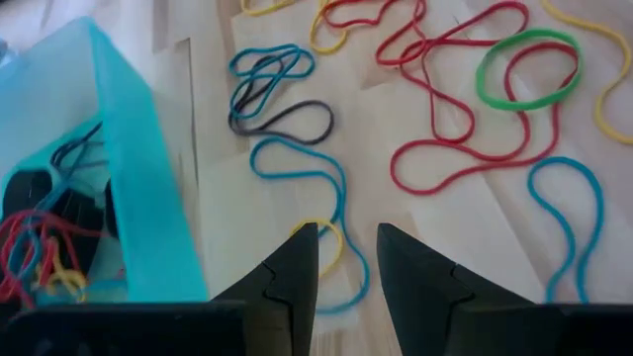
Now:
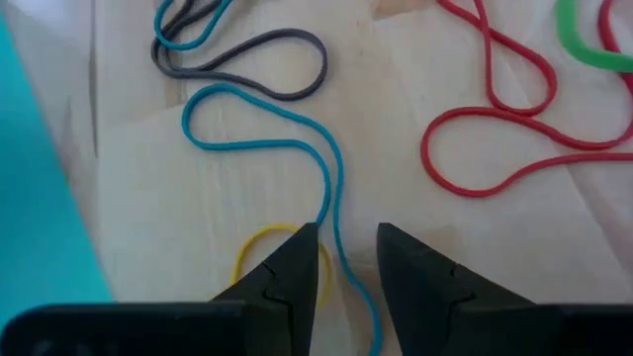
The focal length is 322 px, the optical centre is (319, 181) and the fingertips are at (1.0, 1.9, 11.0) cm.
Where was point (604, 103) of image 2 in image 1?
[507, 131]
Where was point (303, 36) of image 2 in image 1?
[318, 103]
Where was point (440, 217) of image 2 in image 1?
[403, 207]
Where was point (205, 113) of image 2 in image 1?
[263, 155]
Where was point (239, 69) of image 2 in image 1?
[280, 127]
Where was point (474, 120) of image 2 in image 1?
[423, 147]
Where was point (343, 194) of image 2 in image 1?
[347, 198]
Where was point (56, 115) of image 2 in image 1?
[174, 162]
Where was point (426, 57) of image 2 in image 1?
[394, 111]
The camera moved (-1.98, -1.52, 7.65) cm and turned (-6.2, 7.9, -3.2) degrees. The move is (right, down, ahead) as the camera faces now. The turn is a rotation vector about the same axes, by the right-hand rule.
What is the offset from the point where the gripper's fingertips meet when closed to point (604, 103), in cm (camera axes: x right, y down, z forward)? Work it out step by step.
Same point in image 1: (507, 131)
Lens distortion: small
With the camera's turn undone = (507, 131) rotated by (6.2, -7.9, 3.2) degrees = (458, 108)
Disparity in x = 458 − 604 = -146 px
Pixels from centre = 458 − 319 = 139 px
Depth = (focal length × move right − pixels from centre × move ahead) ÷ disparity = (322 × (-1.98) − 139 × 7.65) ÷ (-146) = (-637.56 − 1063.35) ÷ (-146) = -1700.91 ÷ (-146) = 11.7 cm
Right of the camera ≈ 10.6 cm
Down from the camera ≈ -2.8 cm
Offset = (right, down, depth) − fingertips = (10.6, -2.8, 11.7) − (1.0, 1.9, 11.0) = (9.6, -4.7, 0.7) cm
Between the fingers? no
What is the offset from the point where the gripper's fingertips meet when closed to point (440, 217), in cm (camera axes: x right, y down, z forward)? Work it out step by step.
Same point in image 1: (403, 207)
Lens distortion: small
With the camera's turn undone = (403, 207) rotated by (6.2, -7.9, 3.2) degrees = (356, 175)
Disparity in x = 356 − 440 = -84 px
Pixels from centre = 356 − 319 = 37 px
Depth = (focal length × move right − pixels from centre × move ahead) ÷ disparity = (322 × (-1.98) − 37 × 7.65) ÷ (-84) = (-637.56 − 283.05) ÷ (-84) = -920.61 ÷ (-84) = 11.0 cm
Right of the camera = (x − centre x) × depth ÷ focal length = (440 − 319) × 11.0 ÷ 322 = 4.1 cm
Down from the camera = (y − centre y) × depth ÷ focal length = (217 − 181) × 11.0 ÷ 322 = 1.2 cm
Offset = (right, down, depth) − fingertips = (4.1, 1.2, 11.0) − (1.0, 1.9, 11.0) = (3.1, -0.7, 0.0) cm
Between the fingers? maybe
